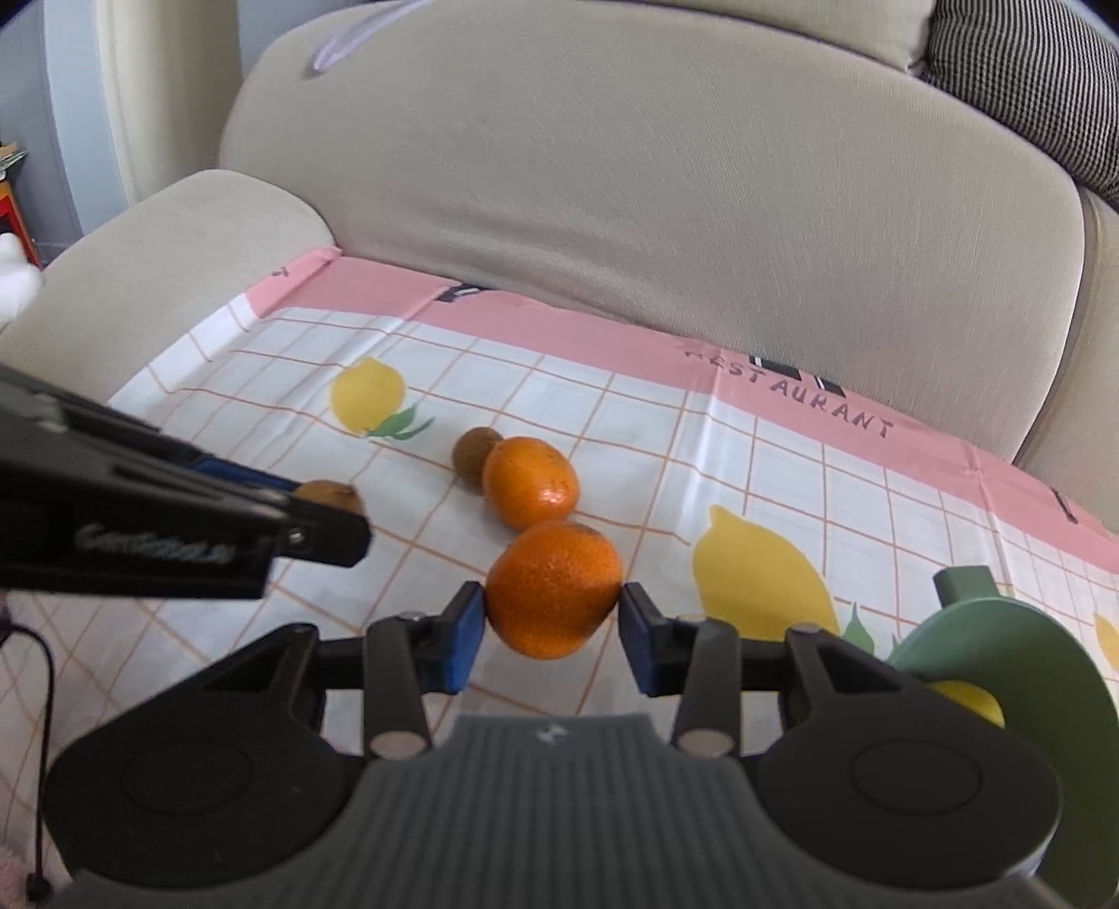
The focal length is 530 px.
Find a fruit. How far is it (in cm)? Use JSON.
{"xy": [553, 585], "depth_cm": 13.3}
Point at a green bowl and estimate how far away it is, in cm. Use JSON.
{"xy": [965, 633], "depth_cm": 14.8}
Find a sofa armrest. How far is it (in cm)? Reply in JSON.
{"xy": [133, 285], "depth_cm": 35.1}
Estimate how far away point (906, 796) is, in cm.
4.0
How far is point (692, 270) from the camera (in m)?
0.402
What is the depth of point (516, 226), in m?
0.433
